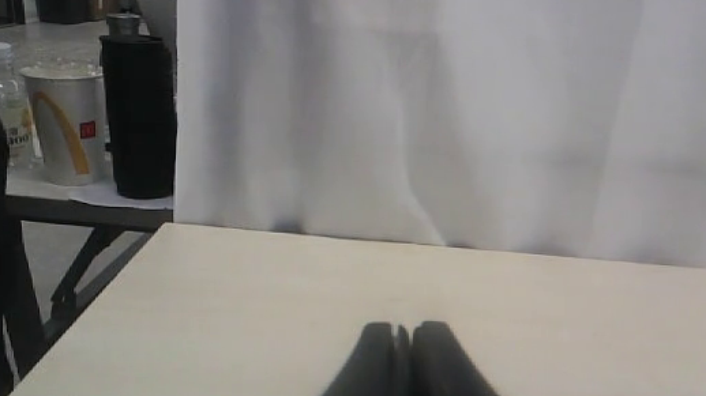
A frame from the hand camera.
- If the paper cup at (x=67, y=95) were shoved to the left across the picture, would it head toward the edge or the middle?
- the edge
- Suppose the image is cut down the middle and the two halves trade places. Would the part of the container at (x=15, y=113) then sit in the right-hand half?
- yes
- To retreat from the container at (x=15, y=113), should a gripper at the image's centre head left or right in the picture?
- right
